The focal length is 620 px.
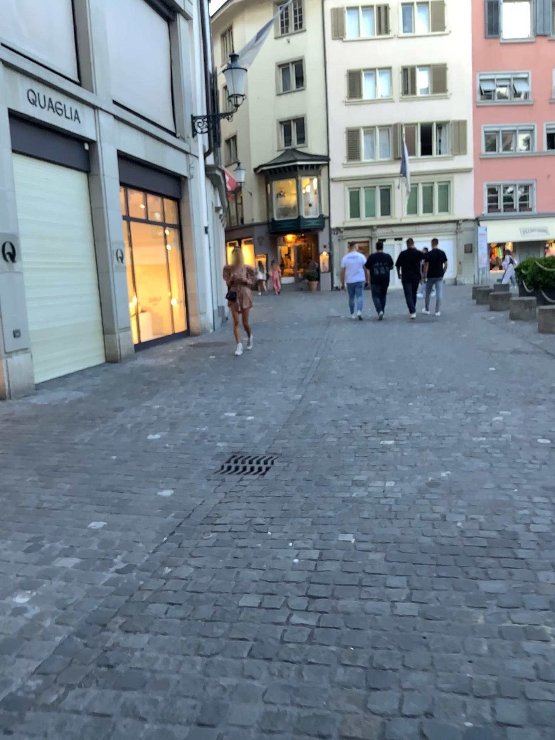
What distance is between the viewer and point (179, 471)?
4117 mm

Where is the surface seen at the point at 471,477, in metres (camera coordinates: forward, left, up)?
(3.64, -1.15, -0.68)

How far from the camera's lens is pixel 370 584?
8.09 feet

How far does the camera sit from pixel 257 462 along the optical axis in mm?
4242

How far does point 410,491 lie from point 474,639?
142 cm

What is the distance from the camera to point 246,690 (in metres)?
1.88

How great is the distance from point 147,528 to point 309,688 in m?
1.53

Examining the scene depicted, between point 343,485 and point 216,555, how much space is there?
107 cm

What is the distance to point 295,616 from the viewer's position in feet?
7.46

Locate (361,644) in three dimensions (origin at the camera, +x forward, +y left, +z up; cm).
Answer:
(206, -28, -94)

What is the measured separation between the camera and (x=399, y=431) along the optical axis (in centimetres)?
478

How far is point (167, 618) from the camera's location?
7.66ft

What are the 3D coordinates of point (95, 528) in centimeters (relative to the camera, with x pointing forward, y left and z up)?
(321, 94, -87)

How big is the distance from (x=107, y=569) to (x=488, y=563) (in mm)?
1650

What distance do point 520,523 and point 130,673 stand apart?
1898 millimetres

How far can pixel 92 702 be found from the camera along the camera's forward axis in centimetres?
189

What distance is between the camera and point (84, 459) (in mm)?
4395
